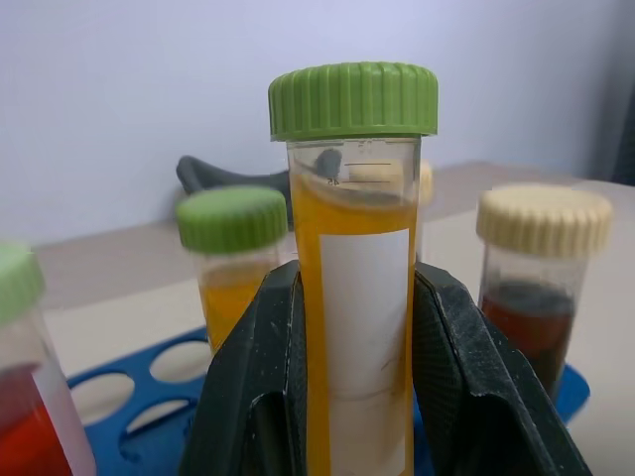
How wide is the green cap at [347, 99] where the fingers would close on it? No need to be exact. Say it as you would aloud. Twelve millimetres.
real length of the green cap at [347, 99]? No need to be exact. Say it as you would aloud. Thirty-three millimetres.
